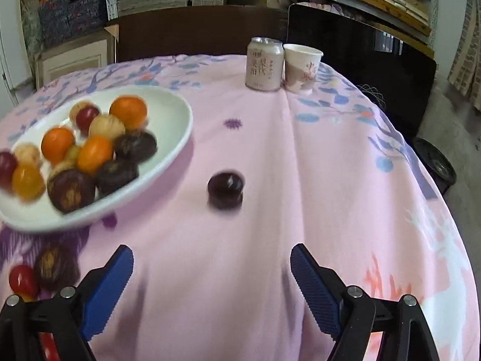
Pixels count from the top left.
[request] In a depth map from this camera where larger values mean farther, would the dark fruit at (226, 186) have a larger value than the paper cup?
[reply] no
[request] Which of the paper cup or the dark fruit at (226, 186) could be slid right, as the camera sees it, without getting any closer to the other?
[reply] the paper cup
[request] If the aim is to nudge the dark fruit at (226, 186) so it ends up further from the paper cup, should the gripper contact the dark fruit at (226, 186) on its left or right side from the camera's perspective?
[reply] right
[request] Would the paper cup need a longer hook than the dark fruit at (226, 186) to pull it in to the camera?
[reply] yes
